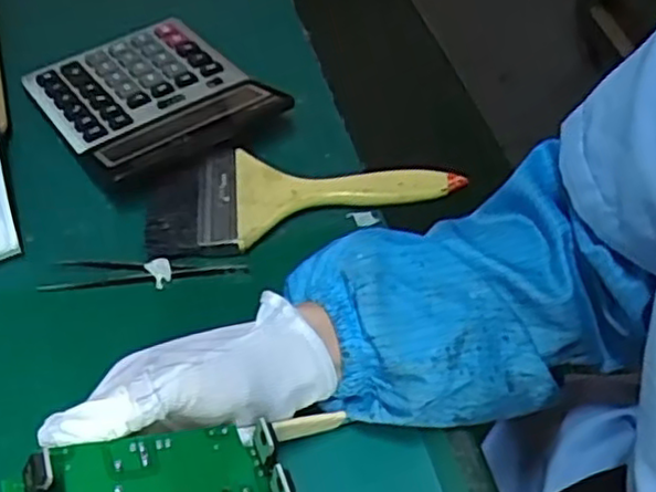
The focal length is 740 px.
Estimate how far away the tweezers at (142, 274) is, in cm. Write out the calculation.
Edges: (65, 267), (247, 265)
Actual size parallel to the image plane ~ 11.6 cm
Size in the image = sqrt((247 - 65)**2 + (267 - 265)**2) = 182 px
Depth = focal length * actual size / size in the image = 740 * 11.6 / 182 = 47.2 cm
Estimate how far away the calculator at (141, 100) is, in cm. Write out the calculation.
Edges: (23, 78), (293, 104)
Actual size parallel to the image plane ~ 20.7 cm
Size in the image = sqrt((293 - 23)**2 + (104 - 78)**2) = 271 px
Depth = focal length * actual size / size in the image = 740 * 20.7 / 271 = 56.5 cm
